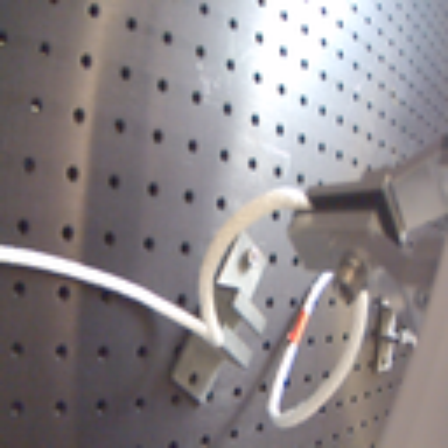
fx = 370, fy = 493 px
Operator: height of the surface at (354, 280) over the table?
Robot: about 14 cm
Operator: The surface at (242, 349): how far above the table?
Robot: about 3 cm
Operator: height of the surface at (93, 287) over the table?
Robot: about 0 cm
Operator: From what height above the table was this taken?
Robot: about 20 cm
